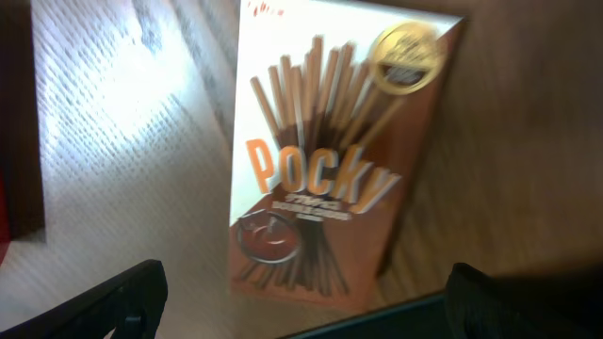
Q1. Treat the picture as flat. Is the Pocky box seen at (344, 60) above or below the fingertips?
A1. Above

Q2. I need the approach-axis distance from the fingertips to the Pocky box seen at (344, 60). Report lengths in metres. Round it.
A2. 0.05 metres

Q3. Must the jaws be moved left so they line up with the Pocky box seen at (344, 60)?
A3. No

